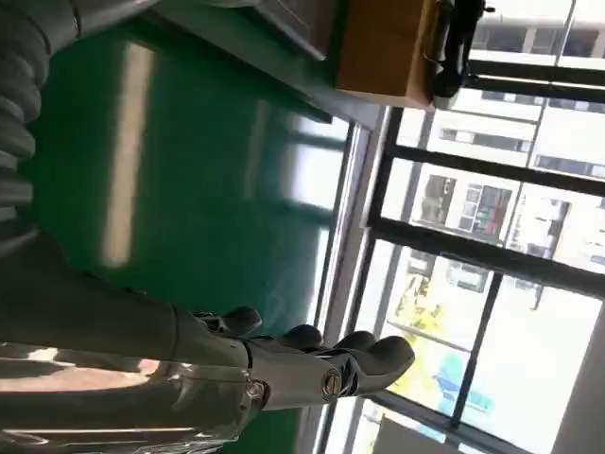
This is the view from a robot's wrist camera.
How far away from the viewer does pixel 328,93 sit?
Answer: 0.66 m.
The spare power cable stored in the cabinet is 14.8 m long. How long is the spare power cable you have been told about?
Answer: 14.8 m long
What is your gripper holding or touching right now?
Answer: My gripper doesn't appear to be holding anything.
Determine the additional camera distance of pixel 566,73 over pixel 141,135.
Answer: 2.16 m.
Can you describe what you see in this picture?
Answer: A metallic robotic hand reaches over a glossy green surface, with a brown box near its edge and large dark-framed windows looking out on a bright building.
depth of the belt located at 189,188
Answer: 0.49 m.
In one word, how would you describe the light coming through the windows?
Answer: Bright
How far is pixel 439,351 from where the picture was taken?
Answer: 2.93 m.
